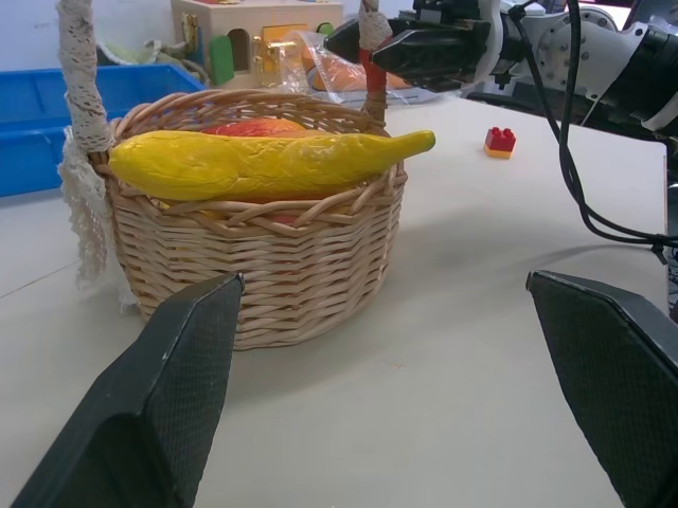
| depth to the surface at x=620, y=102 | 12.2 inches |
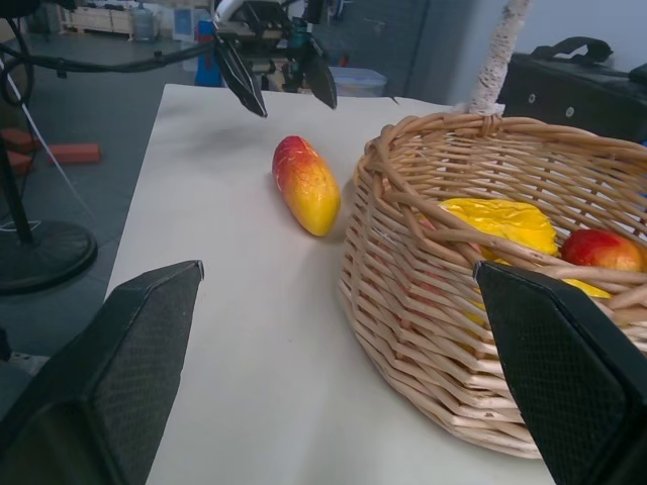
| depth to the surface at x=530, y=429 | 3.0 inches |
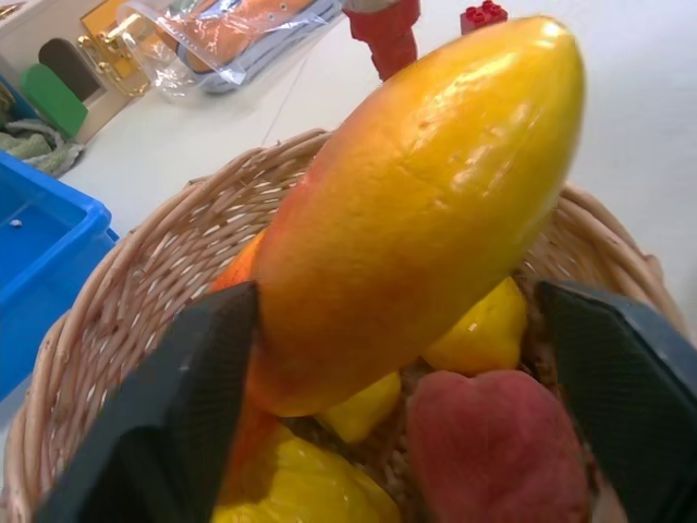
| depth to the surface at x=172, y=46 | 19.1 inches |
